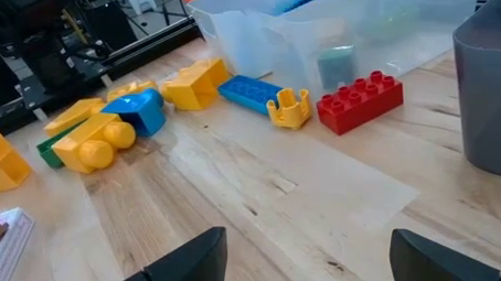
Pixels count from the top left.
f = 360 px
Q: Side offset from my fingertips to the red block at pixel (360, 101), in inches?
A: 2.2 right
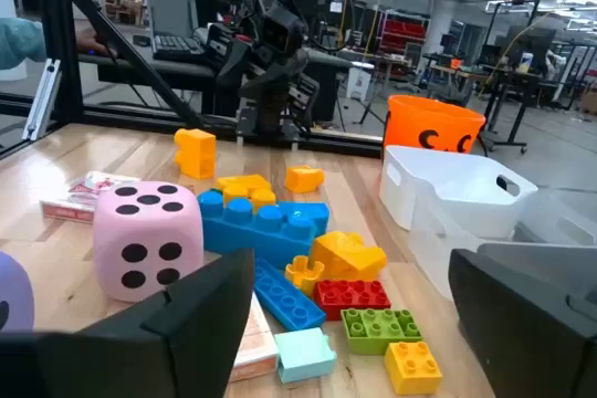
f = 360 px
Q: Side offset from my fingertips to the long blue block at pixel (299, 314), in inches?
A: 1.1 left
